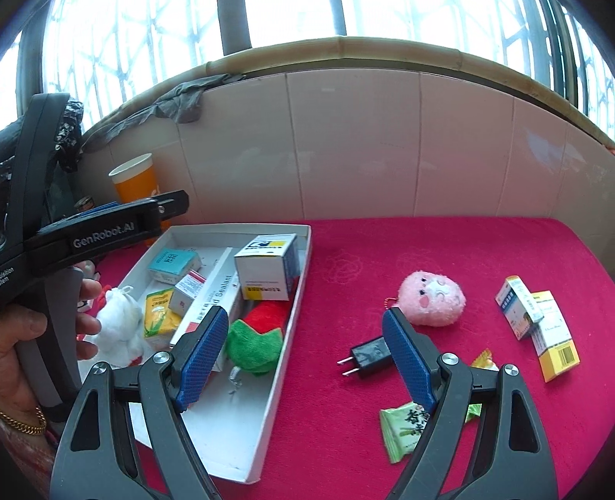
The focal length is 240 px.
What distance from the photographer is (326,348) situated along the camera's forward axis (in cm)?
22.2

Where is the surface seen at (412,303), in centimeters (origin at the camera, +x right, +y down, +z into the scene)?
(10.2, 5.1, 21.1)

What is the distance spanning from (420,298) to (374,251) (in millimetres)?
129

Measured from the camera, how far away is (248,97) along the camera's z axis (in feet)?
0.965

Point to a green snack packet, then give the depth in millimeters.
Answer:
[402, 434], 134 millimeters

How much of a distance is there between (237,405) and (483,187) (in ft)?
1.604

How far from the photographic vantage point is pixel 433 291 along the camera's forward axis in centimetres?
20.8

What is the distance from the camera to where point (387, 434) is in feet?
0.454

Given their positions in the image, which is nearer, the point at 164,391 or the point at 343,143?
the point at 164,391

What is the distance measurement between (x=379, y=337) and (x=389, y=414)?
7.5 centimetres

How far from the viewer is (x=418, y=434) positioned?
0.130 meters

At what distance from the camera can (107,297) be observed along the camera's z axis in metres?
0.177

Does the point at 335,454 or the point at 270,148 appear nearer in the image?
the point at 335,454

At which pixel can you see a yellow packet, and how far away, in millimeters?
[157,312], 227 millimeters

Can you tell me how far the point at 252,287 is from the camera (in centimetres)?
23.7

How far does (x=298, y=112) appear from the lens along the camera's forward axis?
0.306 meters

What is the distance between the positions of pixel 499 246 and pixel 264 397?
0.397m

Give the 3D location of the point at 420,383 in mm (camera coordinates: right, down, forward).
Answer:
(41, 48, 69)

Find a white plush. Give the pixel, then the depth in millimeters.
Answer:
[117, 327], 162 millimeters

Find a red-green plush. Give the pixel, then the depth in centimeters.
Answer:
(257, 335), 18.2 centimeters

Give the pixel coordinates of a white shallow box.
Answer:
(269, 405)

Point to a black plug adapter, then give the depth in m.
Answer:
(365, 356), 0.189 m

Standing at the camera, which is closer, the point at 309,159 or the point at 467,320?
the point at 467,320
